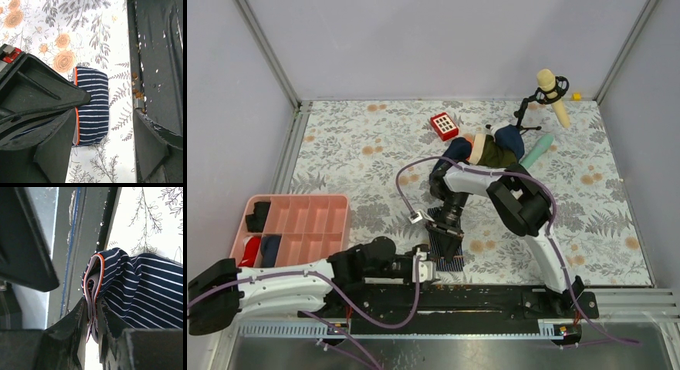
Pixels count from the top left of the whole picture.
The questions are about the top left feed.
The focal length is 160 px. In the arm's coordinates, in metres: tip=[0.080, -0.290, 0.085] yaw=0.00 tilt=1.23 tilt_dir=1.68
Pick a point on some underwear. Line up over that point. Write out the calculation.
Underwear: pixel (94, 105)
Spot straight below the gripper: (119, 125)
Gap right in the image ≈ -0.022 m
Gap up in the image ≈ 0.020 m
Image right, in the arm's axes = (cos(yaw), sin(yaw)) = (cos(0.00), sin(0.00)) = (1.000, 0.000)
Image up, in the arm's axes = (-sin(yaw), cos(yaw)) = (0.000, 1.000)
Move = gap right · image right + gap up · image up = -0.022 · (1.000, 0.000) + 0.020 · (0.000, 1.000) = (-0.022, 0.020) m
Target = tip + move = (0.080, -0.290) + (-0.022, 0.020) = (0.058, -0.270) m
Distance to move = √((-0.022)² + 0.020²) = 0.030 m
Lined up to begin with (within 0.02 m)? 0.030 ≥ 0.02, so no
